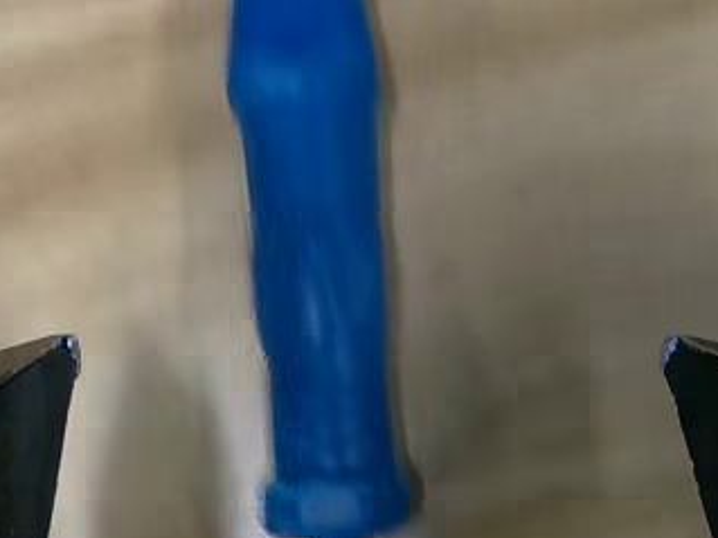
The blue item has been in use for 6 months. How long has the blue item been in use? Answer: 6 months
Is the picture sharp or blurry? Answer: Rather blurry
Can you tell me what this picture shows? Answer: A long blue object that looks like a handle lies on a pale tan surface, with dark gripper fingertips at the left and right edges.
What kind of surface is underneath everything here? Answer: A pale tan surface, possibly wood
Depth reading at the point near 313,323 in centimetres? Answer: 11.1 centimeters.
